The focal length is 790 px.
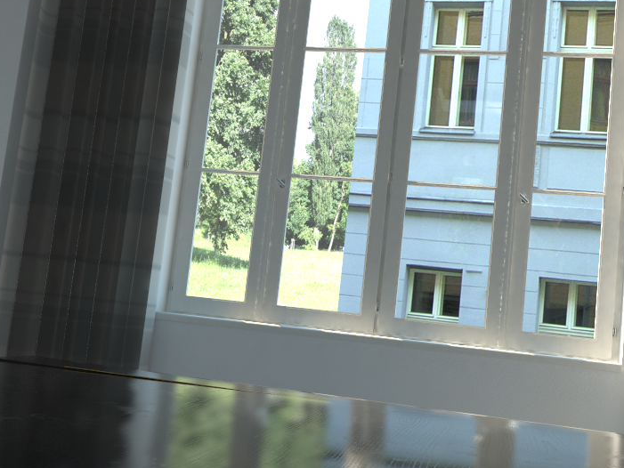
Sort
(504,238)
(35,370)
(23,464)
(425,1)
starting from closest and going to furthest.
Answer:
(23,464), (35,370), (504,238), (425,1)

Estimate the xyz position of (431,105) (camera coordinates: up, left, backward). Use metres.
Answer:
(0.57, -0.53, -3.51)

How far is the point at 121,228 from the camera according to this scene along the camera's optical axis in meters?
3.60

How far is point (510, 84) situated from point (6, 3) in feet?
7.97

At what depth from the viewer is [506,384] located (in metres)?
3.19

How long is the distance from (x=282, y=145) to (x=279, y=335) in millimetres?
877

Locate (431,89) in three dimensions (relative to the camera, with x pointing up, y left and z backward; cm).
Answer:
(65, -53, -352)

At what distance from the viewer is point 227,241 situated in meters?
3.65

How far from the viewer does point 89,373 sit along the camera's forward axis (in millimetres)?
1486

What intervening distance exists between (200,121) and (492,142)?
1.36 m

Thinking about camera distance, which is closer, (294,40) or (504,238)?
(504,238)

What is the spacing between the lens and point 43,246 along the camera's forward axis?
11.9ft

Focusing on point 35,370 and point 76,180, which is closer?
point 35,370

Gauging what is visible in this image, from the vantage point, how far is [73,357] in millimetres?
3581

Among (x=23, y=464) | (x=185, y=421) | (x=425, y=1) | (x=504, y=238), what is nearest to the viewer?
(x=23, y=464)

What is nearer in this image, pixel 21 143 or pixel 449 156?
pixel 449 156

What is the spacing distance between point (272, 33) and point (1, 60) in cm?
132

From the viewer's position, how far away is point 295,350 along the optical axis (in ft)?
11.2

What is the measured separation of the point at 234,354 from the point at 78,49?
1.61 meters

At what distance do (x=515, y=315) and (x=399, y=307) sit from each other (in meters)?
0.49

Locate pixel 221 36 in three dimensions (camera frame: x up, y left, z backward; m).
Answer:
(0.95, 0.44, -3.79)

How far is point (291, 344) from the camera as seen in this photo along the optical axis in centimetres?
341

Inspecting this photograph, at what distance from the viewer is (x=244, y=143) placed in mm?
3689
